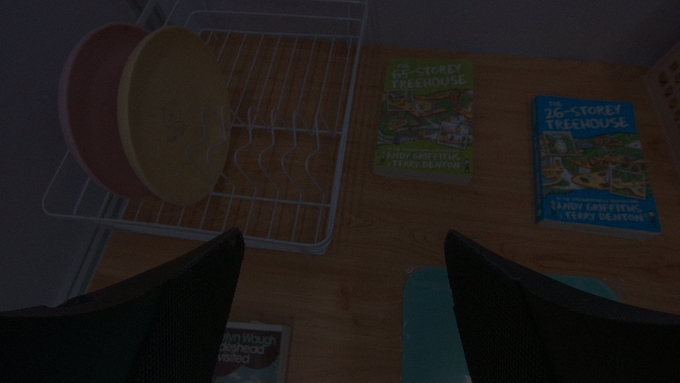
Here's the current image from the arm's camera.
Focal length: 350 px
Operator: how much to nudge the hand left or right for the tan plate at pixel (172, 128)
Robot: Left 20.3 cm.
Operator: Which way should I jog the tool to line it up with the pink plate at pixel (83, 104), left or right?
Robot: Left.
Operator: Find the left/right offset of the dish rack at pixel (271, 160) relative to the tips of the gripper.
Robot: Left 10.7 cm.
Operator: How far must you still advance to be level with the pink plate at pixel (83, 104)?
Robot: 20.8 cm.
